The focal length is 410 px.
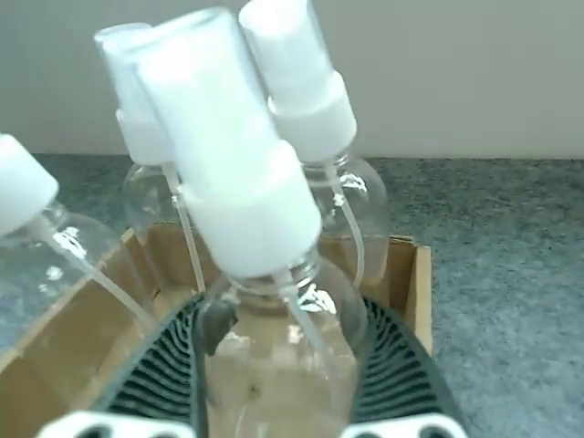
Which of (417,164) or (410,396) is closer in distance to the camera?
(410,396)

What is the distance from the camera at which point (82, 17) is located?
0.340 metres

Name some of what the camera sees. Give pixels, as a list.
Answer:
- capped bottle (233, 164)

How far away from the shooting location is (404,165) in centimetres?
32.4

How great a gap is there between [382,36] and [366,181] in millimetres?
200

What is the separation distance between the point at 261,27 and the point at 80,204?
0.294 m

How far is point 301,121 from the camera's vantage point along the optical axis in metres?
0.109

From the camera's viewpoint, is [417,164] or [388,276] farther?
[417,164]

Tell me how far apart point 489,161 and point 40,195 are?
0.295 meters

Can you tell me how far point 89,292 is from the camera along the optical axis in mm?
129

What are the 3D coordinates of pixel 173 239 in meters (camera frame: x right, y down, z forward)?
(-0.050, 0.008, 0.158)

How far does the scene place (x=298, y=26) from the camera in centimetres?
9.5

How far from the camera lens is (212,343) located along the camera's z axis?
9.7cm

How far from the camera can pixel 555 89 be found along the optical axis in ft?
0.928

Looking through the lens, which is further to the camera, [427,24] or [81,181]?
[81,181]

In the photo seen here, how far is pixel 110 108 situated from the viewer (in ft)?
1.267

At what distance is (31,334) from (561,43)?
12.69 inches

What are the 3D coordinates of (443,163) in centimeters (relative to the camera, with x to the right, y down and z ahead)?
(10.8, -4.3, 31.8)
